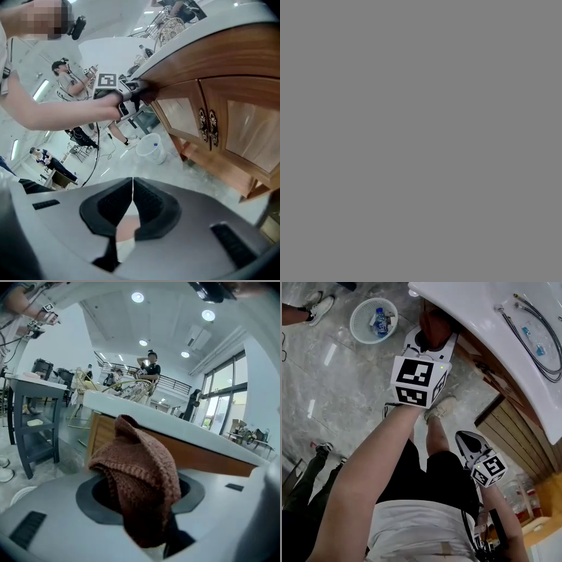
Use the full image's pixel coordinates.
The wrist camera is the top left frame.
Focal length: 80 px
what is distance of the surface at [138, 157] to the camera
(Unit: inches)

44.8 in

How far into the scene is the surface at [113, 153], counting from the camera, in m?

1.689 m

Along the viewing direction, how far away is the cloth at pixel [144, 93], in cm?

26.9 cm

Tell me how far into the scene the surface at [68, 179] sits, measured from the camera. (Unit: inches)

66.9 in

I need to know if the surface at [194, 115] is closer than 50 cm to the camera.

Yes

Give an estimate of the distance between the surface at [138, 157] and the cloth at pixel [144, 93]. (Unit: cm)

95.7 cm

